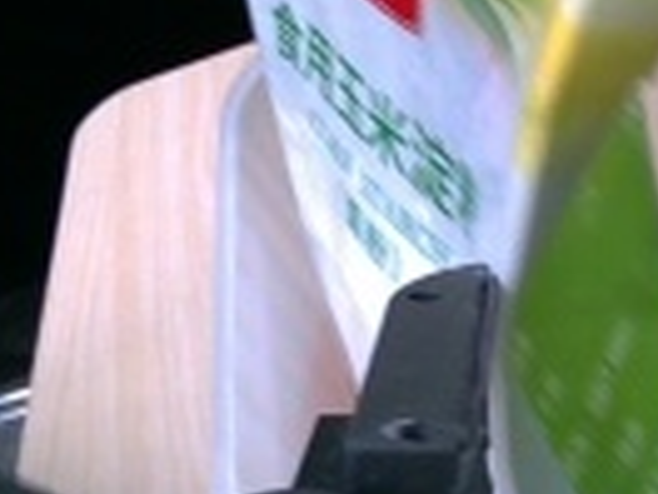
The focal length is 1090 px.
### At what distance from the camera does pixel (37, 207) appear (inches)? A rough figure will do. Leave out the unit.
44

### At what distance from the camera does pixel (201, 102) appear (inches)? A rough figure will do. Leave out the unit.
16

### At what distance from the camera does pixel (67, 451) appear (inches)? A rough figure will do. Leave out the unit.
12

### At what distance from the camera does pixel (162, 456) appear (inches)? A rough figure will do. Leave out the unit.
12

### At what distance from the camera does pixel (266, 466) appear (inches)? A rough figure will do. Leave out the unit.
7

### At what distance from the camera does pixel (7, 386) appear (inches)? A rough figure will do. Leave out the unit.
53

